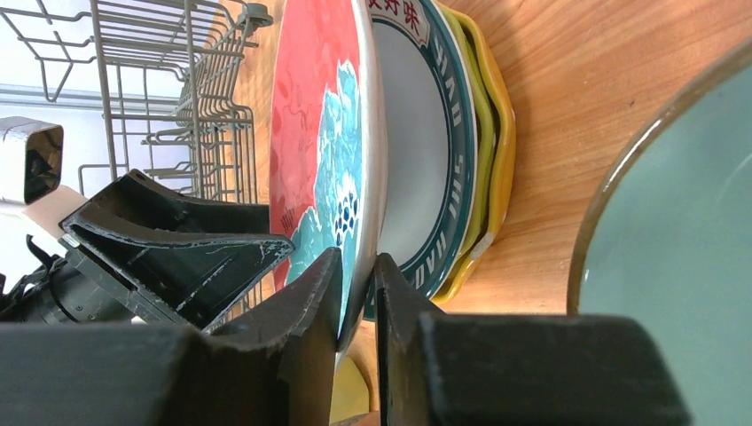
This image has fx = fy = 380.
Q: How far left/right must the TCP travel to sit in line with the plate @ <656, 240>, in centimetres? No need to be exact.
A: right 7
